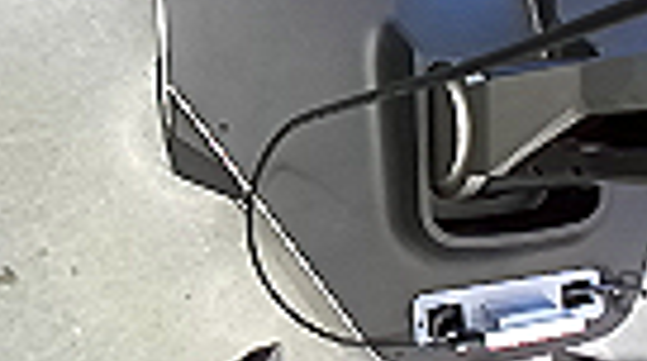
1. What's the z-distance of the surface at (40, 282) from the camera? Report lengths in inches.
25.8 inches.
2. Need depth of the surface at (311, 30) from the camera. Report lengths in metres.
0.416 metres.
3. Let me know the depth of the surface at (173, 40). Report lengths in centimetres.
39.4 centimetres.
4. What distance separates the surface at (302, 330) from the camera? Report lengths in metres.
0.714 metres.
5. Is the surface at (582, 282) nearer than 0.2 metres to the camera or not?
No.
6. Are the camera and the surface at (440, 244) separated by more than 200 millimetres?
Yes.
